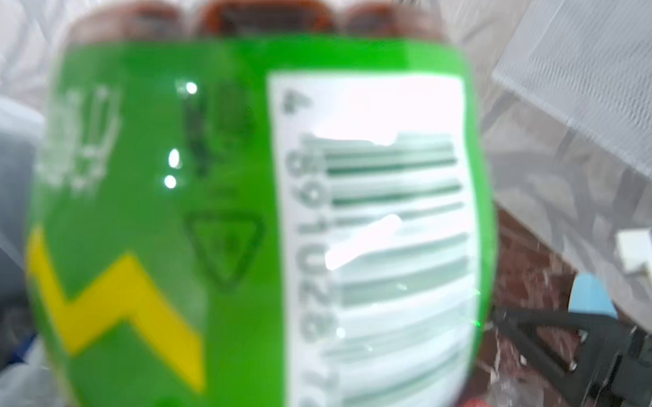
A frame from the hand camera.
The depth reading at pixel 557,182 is 69.0 cm.
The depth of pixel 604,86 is 52.8 cm.
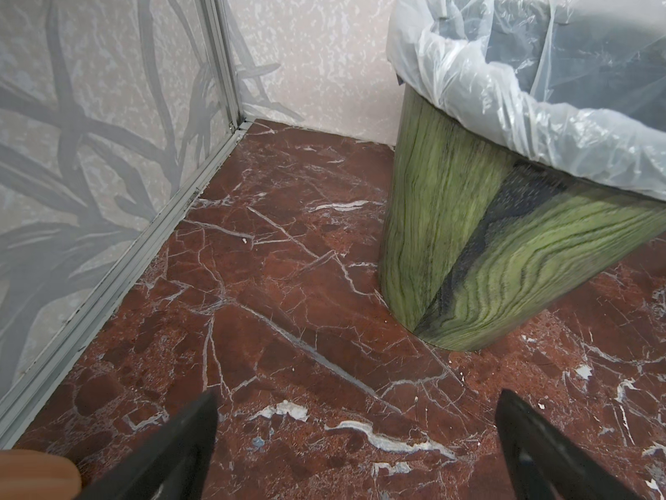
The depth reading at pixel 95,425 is 27.0 cm.
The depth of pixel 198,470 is 8.8 cm.
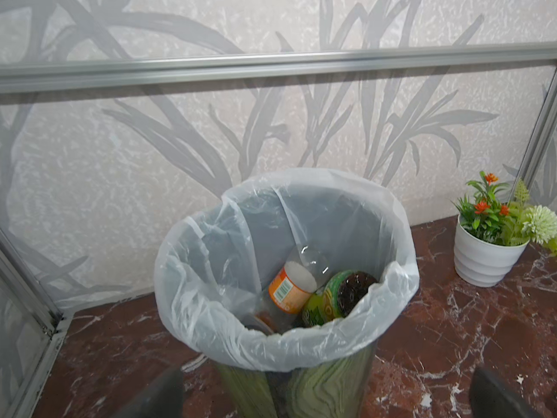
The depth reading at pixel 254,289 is 41.2 cm.
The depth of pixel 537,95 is 64.1 cm.
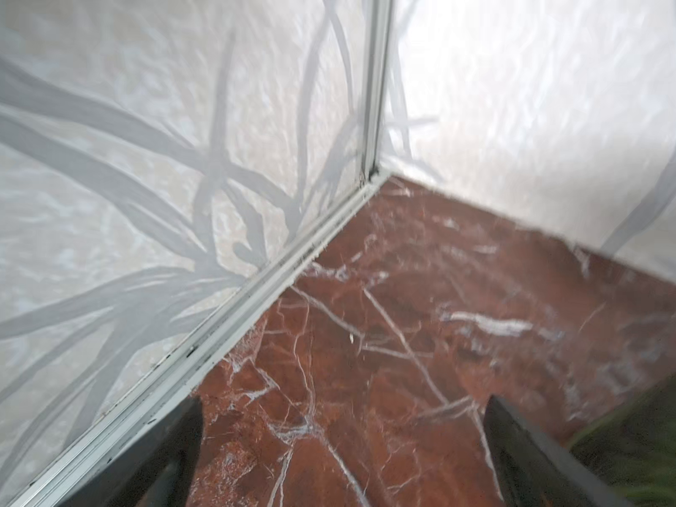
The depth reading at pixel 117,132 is 21.4 cm.
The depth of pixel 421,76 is 41.5 cm.
